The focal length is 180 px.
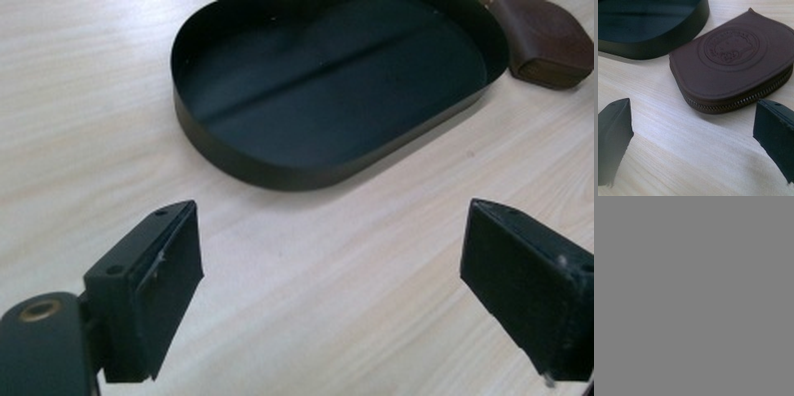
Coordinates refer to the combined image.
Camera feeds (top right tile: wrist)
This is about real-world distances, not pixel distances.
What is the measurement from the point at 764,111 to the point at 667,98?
0.362 feet

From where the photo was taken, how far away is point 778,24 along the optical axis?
165 millimetres

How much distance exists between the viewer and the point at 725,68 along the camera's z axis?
0.494ft

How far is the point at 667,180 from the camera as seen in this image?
0.139m

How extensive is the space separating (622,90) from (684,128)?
0.095 m

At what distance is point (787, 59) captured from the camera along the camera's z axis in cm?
14.4

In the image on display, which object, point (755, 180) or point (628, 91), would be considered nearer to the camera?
point (755, 180)

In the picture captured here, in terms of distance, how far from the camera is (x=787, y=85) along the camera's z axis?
0.533 feet

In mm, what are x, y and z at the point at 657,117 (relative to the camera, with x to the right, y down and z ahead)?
(-38, 20, 172)

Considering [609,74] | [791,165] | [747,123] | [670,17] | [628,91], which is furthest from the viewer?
[670,17]

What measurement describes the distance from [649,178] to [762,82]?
0.385 feet

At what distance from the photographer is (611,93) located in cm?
20.3

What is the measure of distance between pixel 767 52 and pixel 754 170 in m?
0.093

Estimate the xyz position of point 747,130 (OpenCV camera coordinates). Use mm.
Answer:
(41, 26, 148)

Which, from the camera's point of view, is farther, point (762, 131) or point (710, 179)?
point (710, 179)

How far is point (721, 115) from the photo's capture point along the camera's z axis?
0.525ft

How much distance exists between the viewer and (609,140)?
65 millimetres

